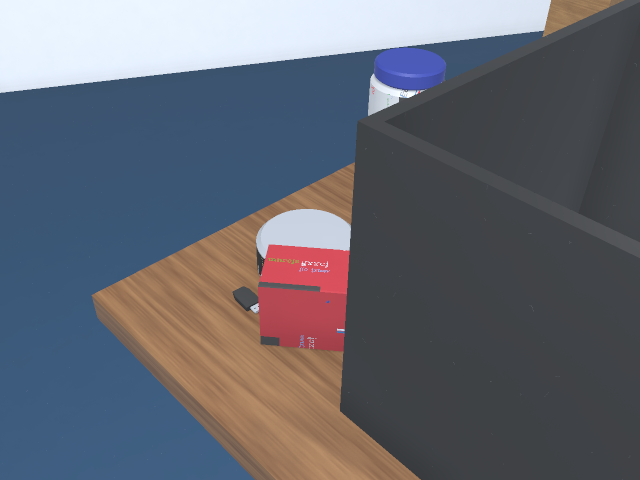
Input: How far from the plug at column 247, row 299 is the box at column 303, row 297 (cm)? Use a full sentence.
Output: The actual distance between the box at column 303, row 297 and the plug at column 247, row 299 is close to 8.1 cm.
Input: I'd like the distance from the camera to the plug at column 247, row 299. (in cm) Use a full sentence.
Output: The camera sees the plug at column 247, row 299 at a depth of 52.6 cm.
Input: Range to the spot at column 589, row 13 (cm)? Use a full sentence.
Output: The picture puts the spot at column 589, row 13 at a depth of 280.4 cm.
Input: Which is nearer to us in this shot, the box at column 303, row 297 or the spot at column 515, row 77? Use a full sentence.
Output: Between the box at column 303, row 297 and the spot at column 515, row 77, the lens is nearest to the spot at column 515, row 77.
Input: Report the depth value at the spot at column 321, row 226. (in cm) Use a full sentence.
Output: The picture puts the spot at column 321, row 226 at a depth of 55.6 cm.
